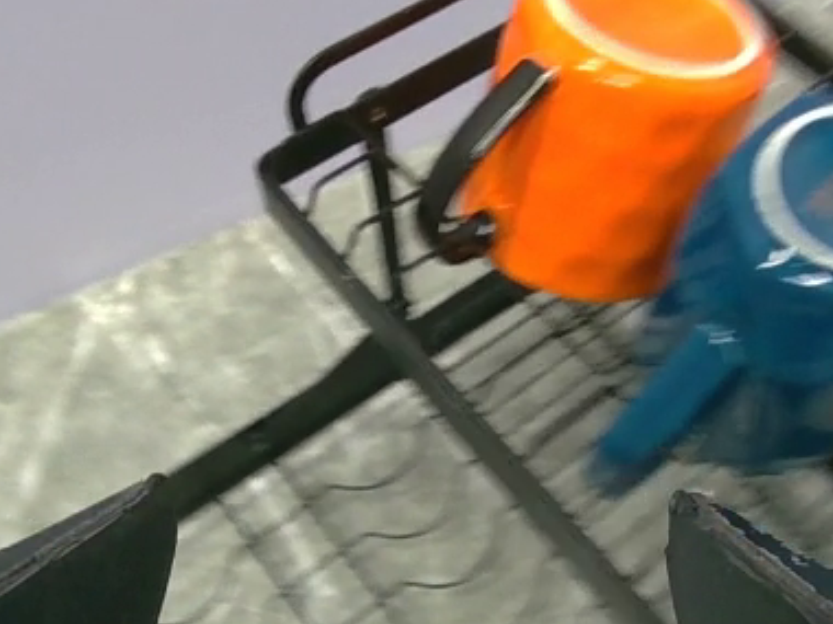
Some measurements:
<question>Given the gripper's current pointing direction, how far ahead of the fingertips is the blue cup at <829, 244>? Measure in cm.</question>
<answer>I'd say 7.6 centimetres.</answer>
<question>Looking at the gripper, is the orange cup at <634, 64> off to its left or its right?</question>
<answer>Right, judging by the image.</answer>
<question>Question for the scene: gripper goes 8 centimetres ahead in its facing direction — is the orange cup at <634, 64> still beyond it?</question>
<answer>yes</answer>
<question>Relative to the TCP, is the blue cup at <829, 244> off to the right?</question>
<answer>yes</answer>
